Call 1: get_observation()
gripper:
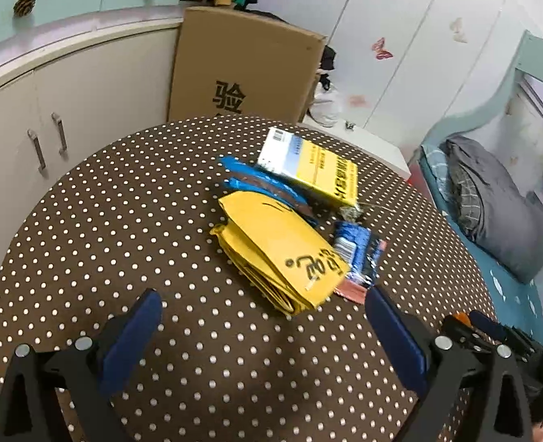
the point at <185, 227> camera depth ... 19.4 centimeters
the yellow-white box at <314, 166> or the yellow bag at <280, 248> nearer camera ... the yellow bag
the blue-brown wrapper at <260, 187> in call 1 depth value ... 17.9 centimeters
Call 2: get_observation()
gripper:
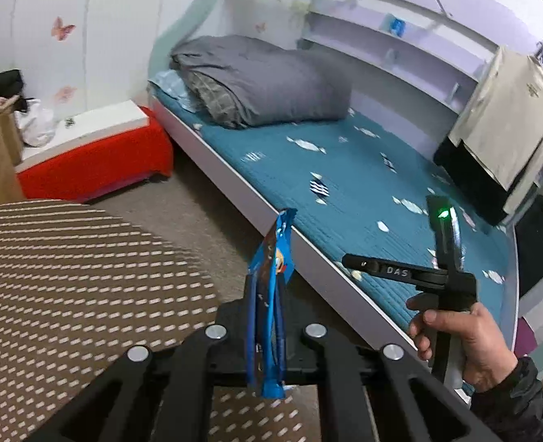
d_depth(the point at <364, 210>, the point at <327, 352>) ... 73.6 centimeters
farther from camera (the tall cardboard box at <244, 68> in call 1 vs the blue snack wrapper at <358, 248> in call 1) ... the tall cardboard box
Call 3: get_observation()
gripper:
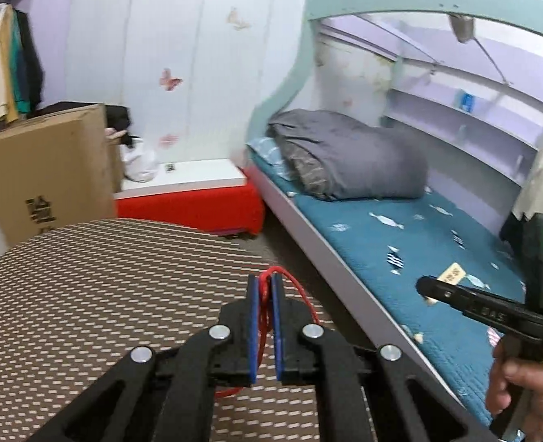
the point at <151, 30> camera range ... 91.9 centimeters
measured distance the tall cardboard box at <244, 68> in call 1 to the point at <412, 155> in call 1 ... 123.7 centimeters
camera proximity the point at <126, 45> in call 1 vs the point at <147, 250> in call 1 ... the point at <147, 250> in call 1
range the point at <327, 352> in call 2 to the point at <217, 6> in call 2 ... 163.4 centimeters
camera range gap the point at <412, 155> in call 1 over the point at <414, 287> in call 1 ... 117.2 centimeters
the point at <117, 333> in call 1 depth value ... 6.8 centimeters
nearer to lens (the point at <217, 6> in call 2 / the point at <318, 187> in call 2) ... the point at <318, 187> in call 2
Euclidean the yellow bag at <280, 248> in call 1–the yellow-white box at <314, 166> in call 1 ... 9.8 centimeters
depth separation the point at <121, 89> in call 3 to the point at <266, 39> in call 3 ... 16.2 centimeters
